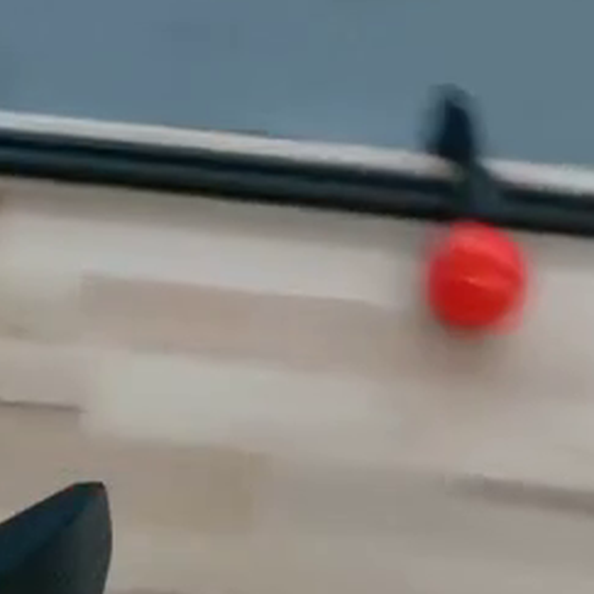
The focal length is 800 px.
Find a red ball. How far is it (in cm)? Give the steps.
Pixel: (477, 275)
Edge pixels: (477, 223), (477, 328)
Size in the image = 328 - 223 = 105 px
Actual size: about 5.3 cm
Distance = focal length * actual size / size in the image = 800 * 5.3 / 105 = 40.4 cm
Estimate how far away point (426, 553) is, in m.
0.393
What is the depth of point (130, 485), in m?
0.400
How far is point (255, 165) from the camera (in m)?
0.437
